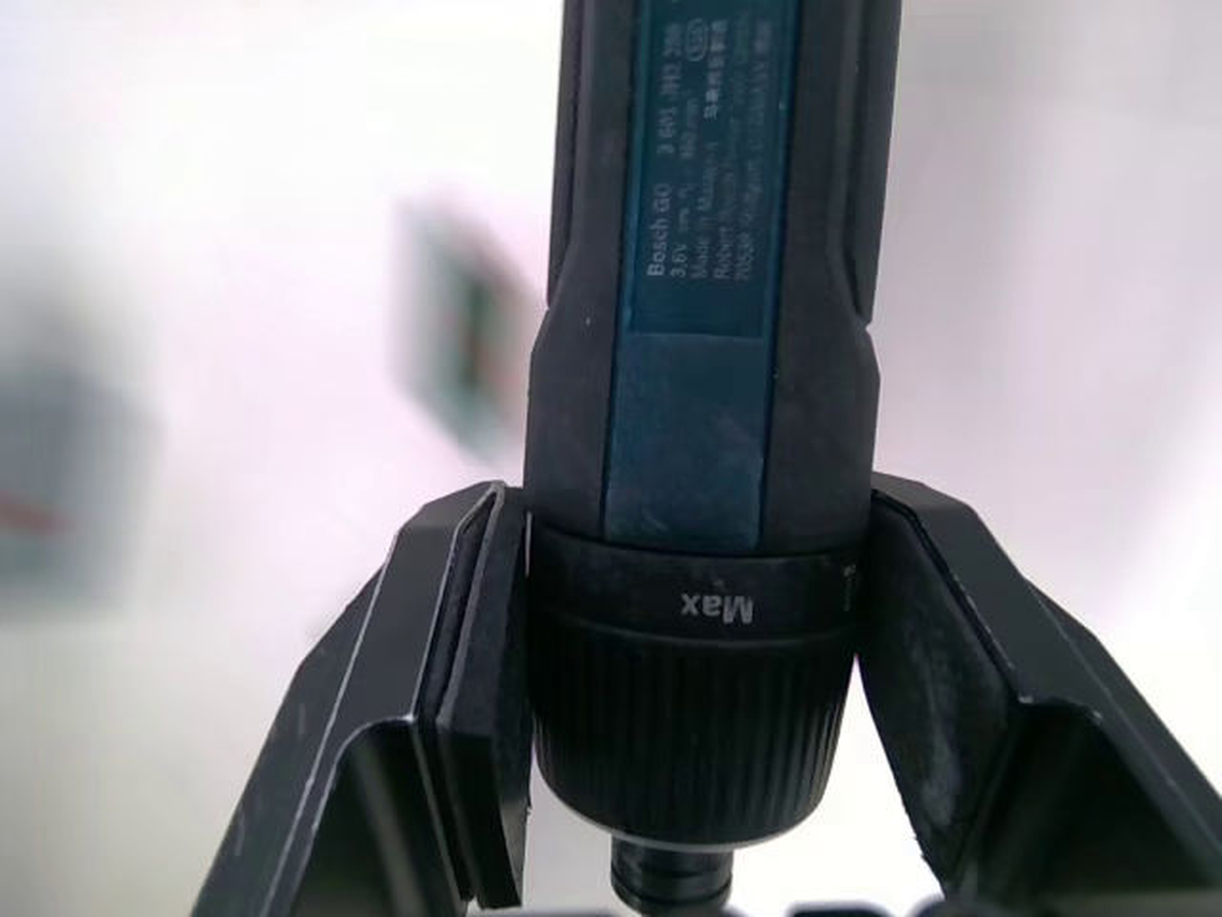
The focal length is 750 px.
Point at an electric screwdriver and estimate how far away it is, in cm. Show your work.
Pixel: (701, 411)
Opposite edges: (528, 442), (871, 462)
Size in pixels = √((871 − 528)² + (462 − 442)²) = 344 px
True size ≈ 3.6 cm
Depth = focal length × true size / size in pixels = 750 × 3.6 / 344 = 7.8 cm
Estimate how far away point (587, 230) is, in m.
0.075
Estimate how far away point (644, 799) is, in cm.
8.1
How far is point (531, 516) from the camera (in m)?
0.084
